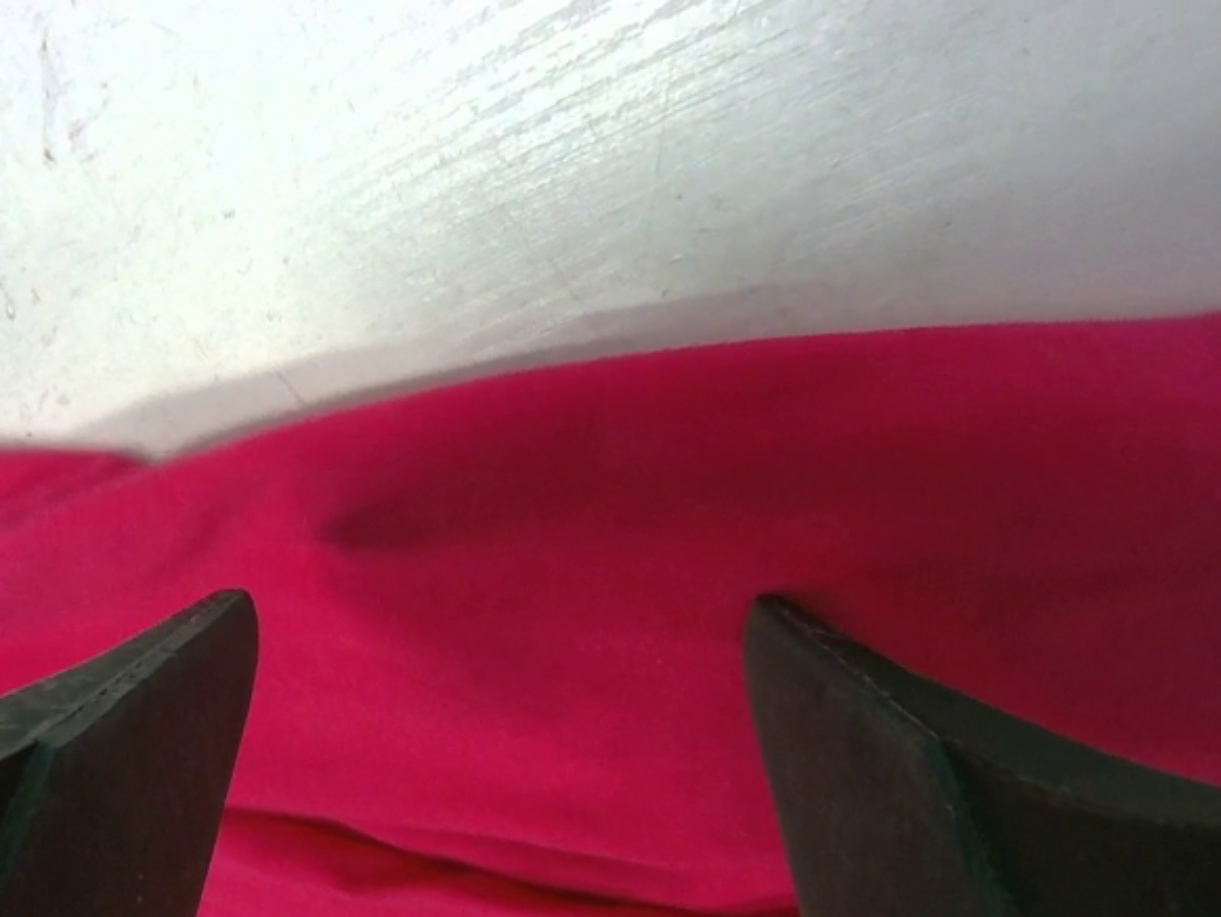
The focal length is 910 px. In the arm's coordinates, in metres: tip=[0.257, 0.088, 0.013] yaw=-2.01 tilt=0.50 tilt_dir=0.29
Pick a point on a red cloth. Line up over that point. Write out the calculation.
Red cloth: at (894, 483)
Going straight down, the gripper lands at: (513, 591)
Error right in the image: about 0.056 m
Error up in the image: about 0.030 m
Image right, in the arm's axes = (cos(yaw), sin(yaw)) = (cos(-2.01), sin(-2.01)) = (-0.425, -0.905)
Image up, in the arm's axes = (-sin(yaw), cos(yaw)) = (0.905, -0.425)
Move = error right * image right + error up * image up = 0.056 * (-0.425, -0.905) + 0.030 * (0.905, -0.425) = (0.003, -0.063) m
Goal = tip + move = (0.257, 0.088) + (0.003, -0.063) = (0.260, 0.025) m
Distance to move = sqrt(0.003^2 + (-0.063)^2) = 0.063 m
Lined up before moving (within 0.02 m)? 0.063 >= 0.02, so no
